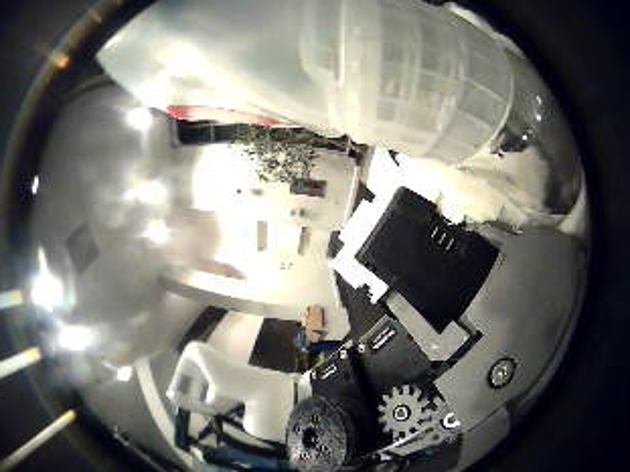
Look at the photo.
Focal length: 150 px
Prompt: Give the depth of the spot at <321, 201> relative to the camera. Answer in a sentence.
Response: The spot at <321, 201> lies at roughly 283.6 cm from the camera.

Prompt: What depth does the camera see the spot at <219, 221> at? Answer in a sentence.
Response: The camera is separated from the spot at <219, 221> by 292.0 cm.

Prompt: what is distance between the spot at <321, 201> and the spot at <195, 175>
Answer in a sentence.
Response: The spot at <195, 175> lies at a distance from the spot at <321, 201> of about 254.3 cm.

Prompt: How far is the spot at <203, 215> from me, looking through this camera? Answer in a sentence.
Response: In camera coordinates, the spot at <203, 215> has a depth of 283.9 cm.

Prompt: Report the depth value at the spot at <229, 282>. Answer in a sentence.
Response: The z-distance from the camera to the spot at <229, 282> is 251.7 cm.

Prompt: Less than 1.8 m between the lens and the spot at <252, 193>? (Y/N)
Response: N

